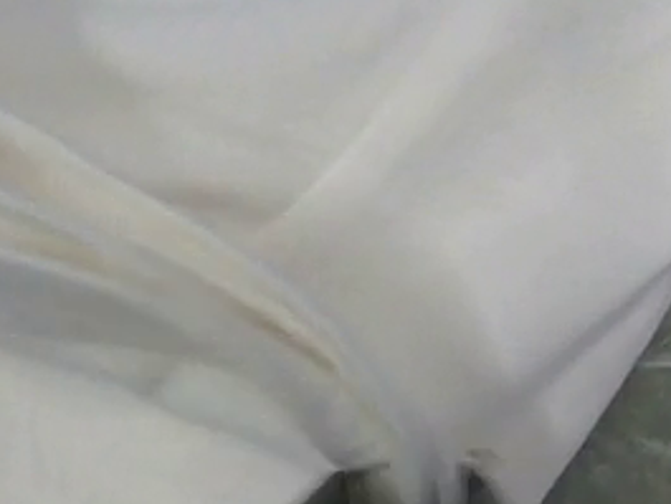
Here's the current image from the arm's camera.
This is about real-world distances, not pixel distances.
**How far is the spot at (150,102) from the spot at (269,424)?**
2.2 in

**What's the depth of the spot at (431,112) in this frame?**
6.4 in

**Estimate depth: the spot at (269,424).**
6.5 in

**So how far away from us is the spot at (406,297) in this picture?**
6.4 in

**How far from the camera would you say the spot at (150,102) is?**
6.6 in

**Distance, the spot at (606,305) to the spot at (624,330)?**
0.3 in

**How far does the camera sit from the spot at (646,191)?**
6.2 in

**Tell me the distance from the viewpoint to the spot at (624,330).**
6.5 in

